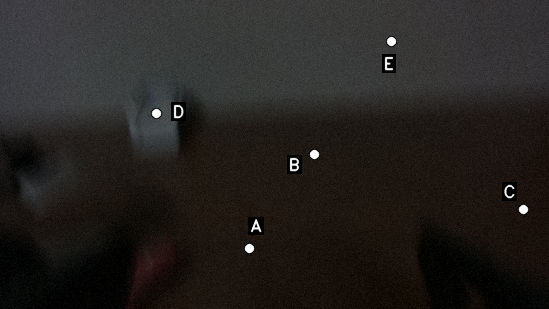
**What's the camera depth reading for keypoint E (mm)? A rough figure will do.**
528

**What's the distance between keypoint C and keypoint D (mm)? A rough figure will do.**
519

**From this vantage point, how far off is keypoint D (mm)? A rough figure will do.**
464

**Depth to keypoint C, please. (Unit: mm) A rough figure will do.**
315

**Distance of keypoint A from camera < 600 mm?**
Yep.

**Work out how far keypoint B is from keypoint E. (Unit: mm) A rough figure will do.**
281

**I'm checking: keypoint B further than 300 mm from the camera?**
Yep.

